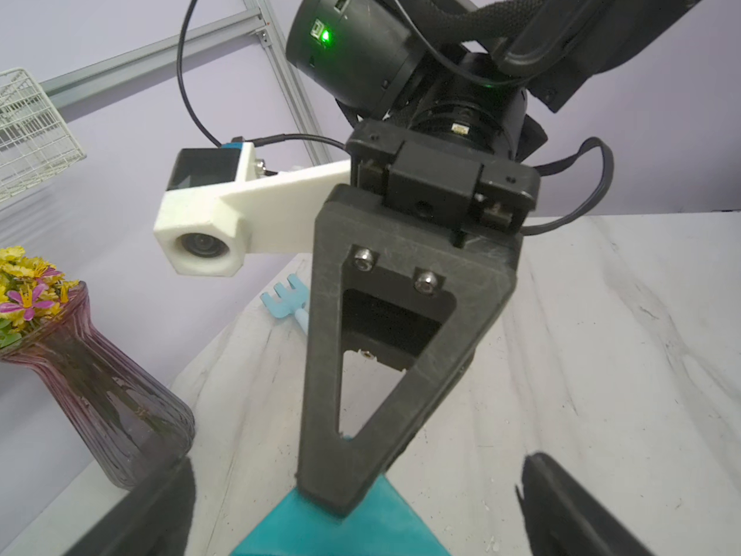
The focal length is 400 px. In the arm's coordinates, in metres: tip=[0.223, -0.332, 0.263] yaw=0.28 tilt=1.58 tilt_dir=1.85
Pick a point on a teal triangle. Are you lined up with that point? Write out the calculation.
Teal triangle: at (357, 538)
Spot straight below the gripper: (386, 523)
Error right in the picture ≈ -0.008 m
Error up in the picture ≈ -0.002 m
Picture right, in the arm's axes = (cos(yaw), sin(yaw)) = (cos(0.28), sin(0.28)) = (0.961, 0.276)
Picture up, in the arm's axes = (-sin(yaw), cos(yaw)) = (-0.276, 0.961)
Move = error right * picture right + error up * picture up = -0.008 * (0.961, 0.276) + (-0.002) * (-0.276, 0.961) = (-0.007, -0.004) m
New position = tip + move = (0.223, -0.332) + (-0.007, -0.004) = (0.216, -0.336) m
Length of the move = sqrt((-0.007)^2 + (-0.004)^2) = 0.008 m
Lined up (within 0.02 m)? 0.008 < 0.02, so yes
